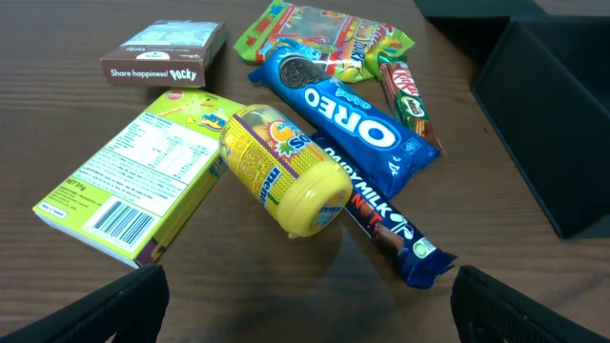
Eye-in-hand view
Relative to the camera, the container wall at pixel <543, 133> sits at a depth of 246 mm.
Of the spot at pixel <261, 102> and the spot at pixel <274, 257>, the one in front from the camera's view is the spot at pixel <274, 257>.
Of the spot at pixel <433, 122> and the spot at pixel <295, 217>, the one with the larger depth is the spot at pixel <433, 122>.
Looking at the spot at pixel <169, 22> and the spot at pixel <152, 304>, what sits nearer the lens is the spot at pixel <152, 304>.
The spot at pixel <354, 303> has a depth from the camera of 197 mm.
